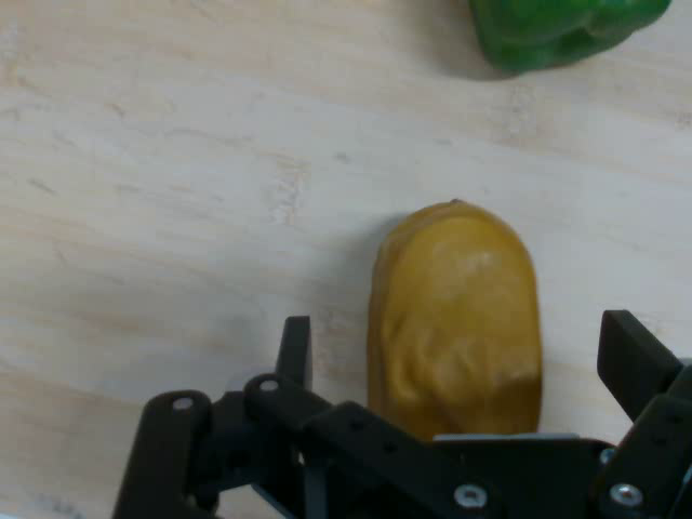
Find a green bell pepper. Give the pixel, then the depth in cm. Don't guess: give "none" if it isn't shown. Answer: (561, 27), 20.1 cm
Checking: how far is the point at (580, 24) from my camera right now? Answer in a sentence. Answer: Seen from the camera, the point at (580, 24) lies at a depth of 20.1 cm.
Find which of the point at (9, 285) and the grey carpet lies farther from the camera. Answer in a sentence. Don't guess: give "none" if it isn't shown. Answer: none
Determine the distance from the point at (606, 89) to the point at (412, 44). Answer in a sentence. Answer: The segment joining the point at (606, 89) and the point at (412, 44) has a length of 7.4 cm.
Can you estimate how far the potato seen at (456, 322) is from the point at (25, 498)? Answer in a sentence. Don't guess: give "none" if it isn't shown. Answer: The distance from the point at (25, 498) to the potato seen at (456, 322) is 15.5 cm.
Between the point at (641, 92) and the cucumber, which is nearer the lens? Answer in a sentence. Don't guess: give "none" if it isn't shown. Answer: none
